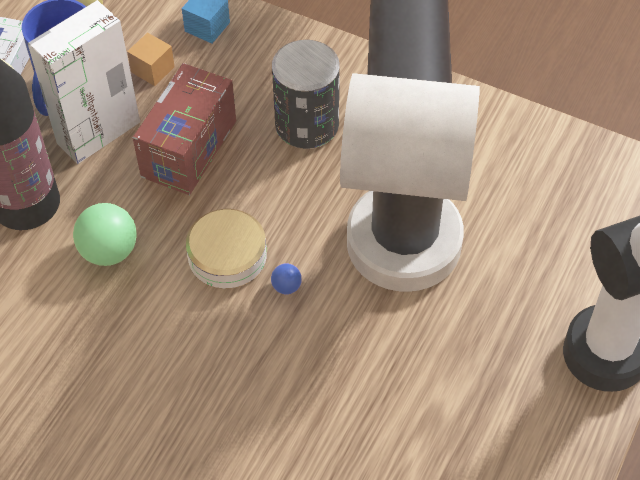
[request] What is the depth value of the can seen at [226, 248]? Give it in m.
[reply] I'd say 1.33 m.
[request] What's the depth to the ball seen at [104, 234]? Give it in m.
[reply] Depth: 1.31 m.
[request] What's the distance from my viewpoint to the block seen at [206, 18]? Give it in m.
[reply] It's about 1.50 m away.
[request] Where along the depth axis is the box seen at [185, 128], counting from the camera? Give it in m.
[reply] Close to 1.37 m.
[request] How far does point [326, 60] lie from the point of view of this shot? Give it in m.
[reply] Looks like 1.37 m.
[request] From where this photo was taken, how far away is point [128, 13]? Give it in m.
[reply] Somewhere near 1.56 m.
